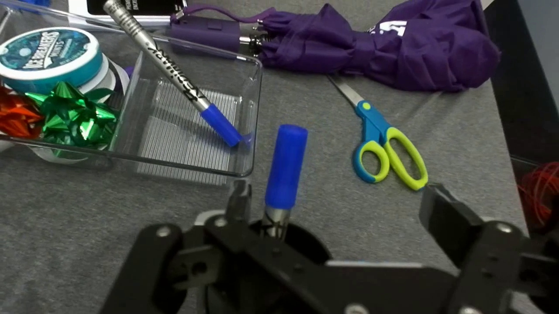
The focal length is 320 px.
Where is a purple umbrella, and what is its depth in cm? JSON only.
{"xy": [428, 50], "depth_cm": 39.2}
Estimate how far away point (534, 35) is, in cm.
192.5
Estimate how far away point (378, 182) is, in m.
0.361
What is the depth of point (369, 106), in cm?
39.6
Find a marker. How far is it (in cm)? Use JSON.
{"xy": [232, 135], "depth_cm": 31.5}
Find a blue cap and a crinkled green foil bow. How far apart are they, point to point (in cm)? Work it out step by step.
Blue cap: at (290, 141), depth ≈ 15.6 cm
Crinkled green foil bow: at (80, 119), depth ≈ 25.0 cm
Gap across the image ≈ 16.2 cm
Depth gap = 25.0 - 15.6 = 9.4 cm
Straight-line distance = sqrt(gap across the image^2 + depth gap^2) = sqrt(16.2^2 + 9.4^2) = 18.7 cm
